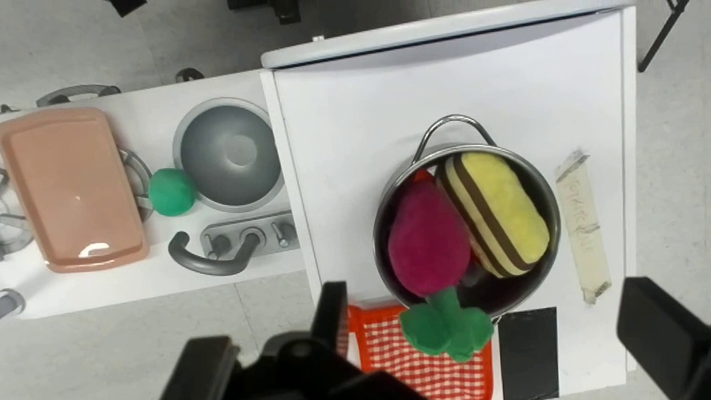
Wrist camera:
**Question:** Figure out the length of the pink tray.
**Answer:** The estimated length of the pink tray is 22.8 cm.

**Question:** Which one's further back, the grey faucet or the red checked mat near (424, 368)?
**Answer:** Between the grey faucet and the red checked mat, the greater distance from the camera belongs to the grey faucet.

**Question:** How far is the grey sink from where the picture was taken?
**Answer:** From the lens, the grey sink is about 75.7 cm away.

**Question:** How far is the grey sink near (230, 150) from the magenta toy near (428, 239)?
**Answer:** The distance from the grey sink to the magenta toy is 55.2 cm.

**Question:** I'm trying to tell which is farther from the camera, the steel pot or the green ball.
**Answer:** As for the steel pot and the green ball, the farther away is the green ball.

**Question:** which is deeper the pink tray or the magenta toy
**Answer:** Of the pink tray and the magenta toy, the more remote from the camera is the pink tray.

